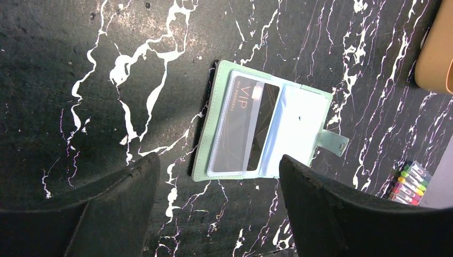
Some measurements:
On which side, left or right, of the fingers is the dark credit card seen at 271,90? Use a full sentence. With the gripper as reference, the dark credit card seen at 271,90 sits to the right.
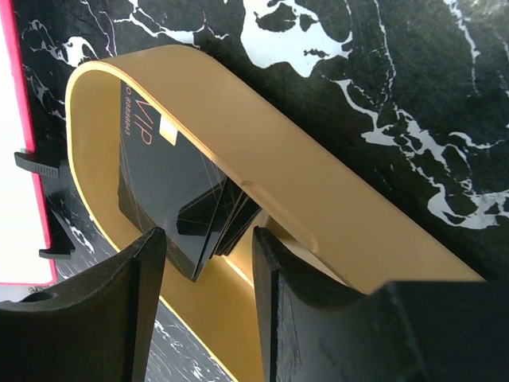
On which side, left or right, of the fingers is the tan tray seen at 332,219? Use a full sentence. With the gripper as reference, the tan tray seen at 332,219 sits to the right.
